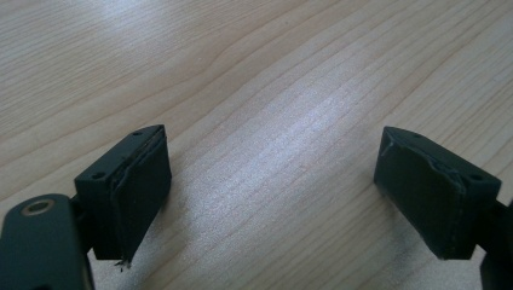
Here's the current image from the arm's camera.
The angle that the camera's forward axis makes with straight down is 23 deg.
